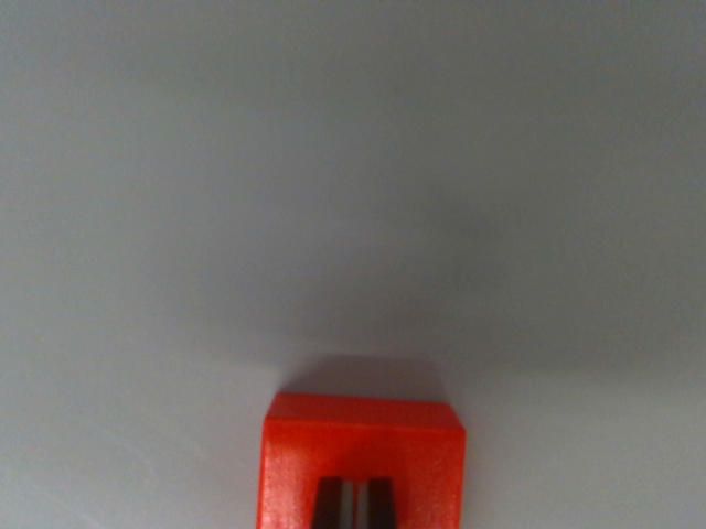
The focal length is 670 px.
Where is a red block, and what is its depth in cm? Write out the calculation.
Position in the image: (356, 440)
Endpoints: (261, 460), (462, 472)
Apparent size = sqrt((462 - 261)**2 + (472 - 460)**2) = 201 px
Actual size ~ 4.4 cm
Depth = focal length * actual size / apparent size = 670 * 4.4 / 201 = 14.7 cm
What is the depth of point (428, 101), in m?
0.159
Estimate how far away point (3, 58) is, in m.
0.156
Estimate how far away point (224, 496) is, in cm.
16.7
